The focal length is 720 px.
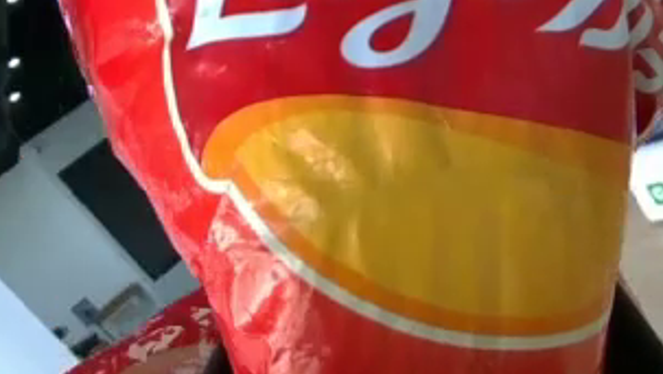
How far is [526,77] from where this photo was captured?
2.54 inches

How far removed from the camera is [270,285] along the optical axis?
2.62 inches

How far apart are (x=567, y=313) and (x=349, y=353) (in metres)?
0.02

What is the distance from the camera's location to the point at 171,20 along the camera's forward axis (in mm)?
69

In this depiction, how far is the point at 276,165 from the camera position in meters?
0.07

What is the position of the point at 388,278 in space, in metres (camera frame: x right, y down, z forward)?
(0.005, 0.008, 0.064)

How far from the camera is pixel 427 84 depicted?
6.5 centimetres

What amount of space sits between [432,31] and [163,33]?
2.5 centimetres

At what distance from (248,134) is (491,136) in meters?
0.02

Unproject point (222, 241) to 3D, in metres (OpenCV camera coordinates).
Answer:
(-0.010, 0.005, 0.069)

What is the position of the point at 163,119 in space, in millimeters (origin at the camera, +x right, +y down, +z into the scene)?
(-16, -6, 72)

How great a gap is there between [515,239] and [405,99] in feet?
0.05

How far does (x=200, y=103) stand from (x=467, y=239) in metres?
0.03

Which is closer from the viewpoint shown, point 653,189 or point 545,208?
point 545,208

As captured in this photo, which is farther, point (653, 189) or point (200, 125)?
point (653, 189)

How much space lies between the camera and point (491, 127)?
0.07 meters

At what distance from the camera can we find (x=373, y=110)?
64 mm

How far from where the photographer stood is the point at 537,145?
6.5 cm

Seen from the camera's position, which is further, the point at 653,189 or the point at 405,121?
the point at 653,189

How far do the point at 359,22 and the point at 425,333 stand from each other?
0.093 feet

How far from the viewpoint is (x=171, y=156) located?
7.2cm
